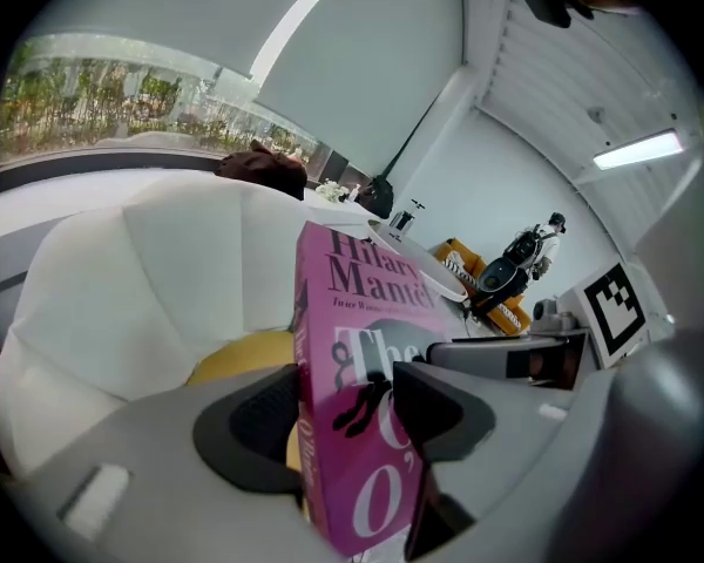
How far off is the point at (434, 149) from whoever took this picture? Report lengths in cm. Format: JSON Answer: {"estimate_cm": 167.5}
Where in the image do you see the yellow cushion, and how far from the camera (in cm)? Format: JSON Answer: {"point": [239, 357], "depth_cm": 31.8}
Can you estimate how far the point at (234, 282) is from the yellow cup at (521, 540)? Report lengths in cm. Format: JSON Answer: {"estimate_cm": null}
